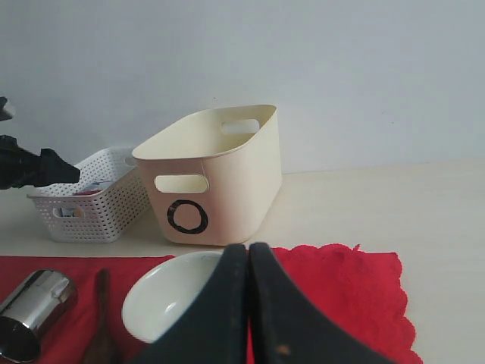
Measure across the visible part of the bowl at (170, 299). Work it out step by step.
Actual span: about 9.6 cm
Edges: (129, 333), (198, 251)
Apparent span = sqrt((198 - 129)^2 + (333 - 251)^2) = 107 px
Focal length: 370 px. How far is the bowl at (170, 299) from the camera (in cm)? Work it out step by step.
Depth = focal length * actual span / apparent span = 370 * 9.6 / 107 = 33.2 cm
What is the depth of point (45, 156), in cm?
44.0
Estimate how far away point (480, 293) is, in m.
0.340
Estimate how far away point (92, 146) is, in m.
0.713
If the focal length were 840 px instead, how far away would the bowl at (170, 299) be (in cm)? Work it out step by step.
Depth = focal length * actual span / apparent span = 840 * 9.6 / 107 = 75.4 cm
